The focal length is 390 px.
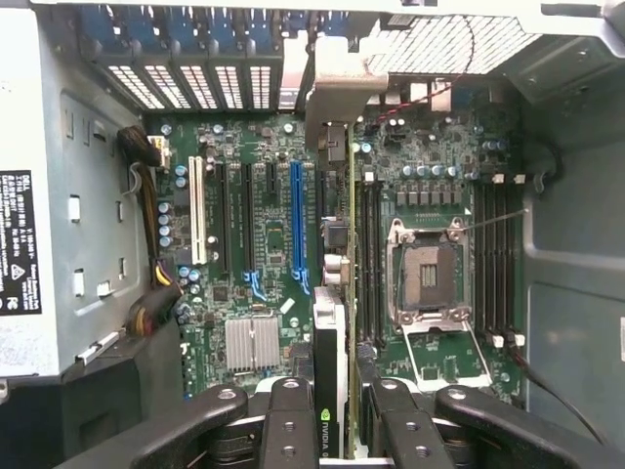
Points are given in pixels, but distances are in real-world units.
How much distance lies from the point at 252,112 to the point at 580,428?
1.179 ft

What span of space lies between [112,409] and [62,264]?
0.257 feet

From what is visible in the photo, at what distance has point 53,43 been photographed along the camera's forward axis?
17.9 centimetres

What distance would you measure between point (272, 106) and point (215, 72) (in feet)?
0.262

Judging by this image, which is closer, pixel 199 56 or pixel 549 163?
pixel 199 56

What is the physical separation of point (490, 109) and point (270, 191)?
0.212 metres

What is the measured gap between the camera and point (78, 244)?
0.653ft

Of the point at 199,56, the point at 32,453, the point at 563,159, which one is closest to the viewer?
the point at 32,453

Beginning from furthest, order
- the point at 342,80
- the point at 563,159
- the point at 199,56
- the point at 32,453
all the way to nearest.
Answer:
the point at 563,159 → the point at 199,56 → the point at 32,453 → the point at 342,80

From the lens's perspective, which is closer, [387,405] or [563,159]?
[387,405]

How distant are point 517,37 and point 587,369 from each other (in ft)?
0.799

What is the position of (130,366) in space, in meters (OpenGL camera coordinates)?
(-0.097, -0.069, -0.205)

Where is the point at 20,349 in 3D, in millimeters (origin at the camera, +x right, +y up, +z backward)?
(-131, -49, -171)

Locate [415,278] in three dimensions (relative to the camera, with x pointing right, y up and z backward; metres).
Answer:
(0.092, -0.035, -0.339)

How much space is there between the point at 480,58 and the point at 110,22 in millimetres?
238

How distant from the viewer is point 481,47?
25.4 cm

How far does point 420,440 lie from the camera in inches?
3.07

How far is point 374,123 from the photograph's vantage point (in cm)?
31.6

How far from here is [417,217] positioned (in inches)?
13.37

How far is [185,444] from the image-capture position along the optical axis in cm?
8.4

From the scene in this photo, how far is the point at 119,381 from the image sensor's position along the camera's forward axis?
199 mm

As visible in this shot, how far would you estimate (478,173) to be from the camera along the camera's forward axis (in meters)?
0.342

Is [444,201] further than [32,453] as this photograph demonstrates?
Yes
